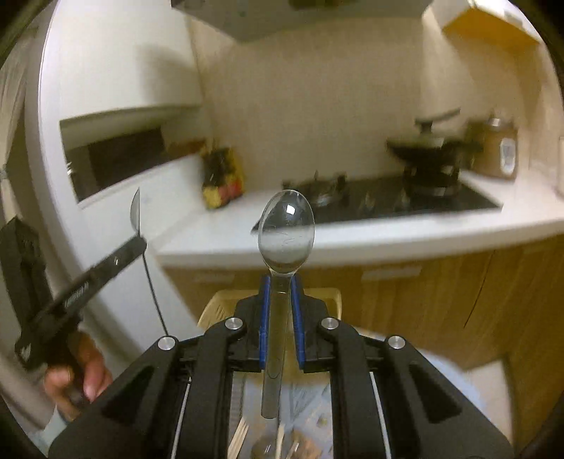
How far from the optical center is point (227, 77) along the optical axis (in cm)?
85.3

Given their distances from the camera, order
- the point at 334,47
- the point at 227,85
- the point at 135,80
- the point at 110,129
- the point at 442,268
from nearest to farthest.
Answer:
the point at 442,268
the point at 135,80
the point at 110,129
the point at 334,47
the point at 227,85

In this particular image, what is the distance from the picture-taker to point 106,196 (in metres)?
0.479

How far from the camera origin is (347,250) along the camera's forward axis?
0.445m

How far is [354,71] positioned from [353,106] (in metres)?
0.170

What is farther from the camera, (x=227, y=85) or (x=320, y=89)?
(x=227, y=85)

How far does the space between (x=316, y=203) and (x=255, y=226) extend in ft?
0.677

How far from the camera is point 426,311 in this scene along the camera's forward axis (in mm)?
489

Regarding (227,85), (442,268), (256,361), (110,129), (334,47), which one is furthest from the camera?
(227,85)

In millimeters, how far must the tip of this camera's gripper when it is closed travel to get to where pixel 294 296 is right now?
27

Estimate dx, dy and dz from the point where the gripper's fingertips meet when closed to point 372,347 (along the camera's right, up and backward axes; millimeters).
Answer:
(34, -9, 58)

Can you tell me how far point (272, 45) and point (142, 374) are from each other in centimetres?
113.3

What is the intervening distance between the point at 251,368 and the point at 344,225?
471 millimetres

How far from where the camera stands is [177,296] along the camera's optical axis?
28.44 inches

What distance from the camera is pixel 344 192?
698 mm

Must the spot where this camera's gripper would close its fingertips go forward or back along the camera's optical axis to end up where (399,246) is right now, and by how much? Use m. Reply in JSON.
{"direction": "forward", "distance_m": 0.277}

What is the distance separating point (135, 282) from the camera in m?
0.557

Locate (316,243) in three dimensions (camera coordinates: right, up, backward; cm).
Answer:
(7.6, -2.7, -46.7)

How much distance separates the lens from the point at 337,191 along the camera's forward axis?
709mm

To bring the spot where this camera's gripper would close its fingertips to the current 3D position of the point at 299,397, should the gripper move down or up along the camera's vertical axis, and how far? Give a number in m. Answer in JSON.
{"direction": "down", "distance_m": 0.226}

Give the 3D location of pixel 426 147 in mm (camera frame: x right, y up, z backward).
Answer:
(407, 234, -476)

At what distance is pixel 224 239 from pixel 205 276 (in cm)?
13.5

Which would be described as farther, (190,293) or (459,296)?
(190,293)

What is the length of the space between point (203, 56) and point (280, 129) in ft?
2.001

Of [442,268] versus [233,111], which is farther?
[233,111]

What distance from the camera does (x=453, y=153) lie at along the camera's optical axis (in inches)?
17.91

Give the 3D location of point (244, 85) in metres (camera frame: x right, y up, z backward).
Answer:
(-0.175, 0.689, -0.862)
